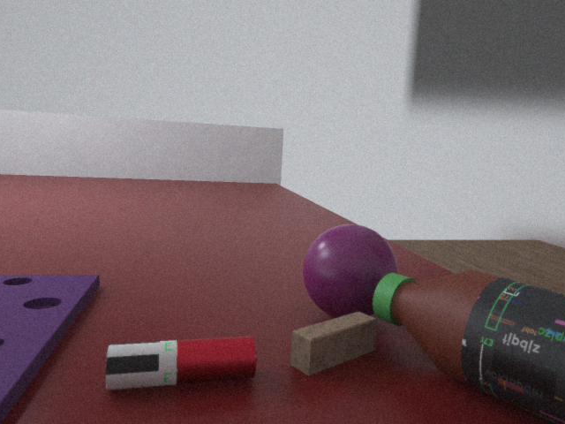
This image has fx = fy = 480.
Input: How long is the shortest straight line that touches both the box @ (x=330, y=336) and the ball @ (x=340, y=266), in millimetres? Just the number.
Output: 13
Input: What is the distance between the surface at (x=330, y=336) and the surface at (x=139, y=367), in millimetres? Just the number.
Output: 98
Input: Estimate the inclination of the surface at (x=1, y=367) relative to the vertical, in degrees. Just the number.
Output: 90
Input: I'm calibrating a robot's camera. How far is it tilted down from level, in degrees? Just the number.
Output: 9
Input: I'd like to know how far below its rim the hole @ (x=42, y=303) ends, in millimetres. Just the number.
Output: 6
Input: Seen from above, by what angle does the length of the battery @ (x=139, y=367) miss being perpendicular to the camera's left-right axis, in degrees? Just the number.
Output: 77
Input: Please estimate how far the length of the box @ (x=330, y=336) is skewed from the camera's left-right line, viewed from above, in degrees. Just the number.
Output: 39
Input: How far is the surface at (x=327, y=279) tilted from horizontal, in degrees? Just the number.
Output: 88
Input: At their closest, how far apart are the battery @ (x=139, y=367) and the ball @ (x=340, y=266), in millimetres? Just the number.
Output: 71
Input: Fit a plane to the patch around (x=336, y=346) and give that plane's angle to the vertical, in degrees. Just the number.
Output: 0
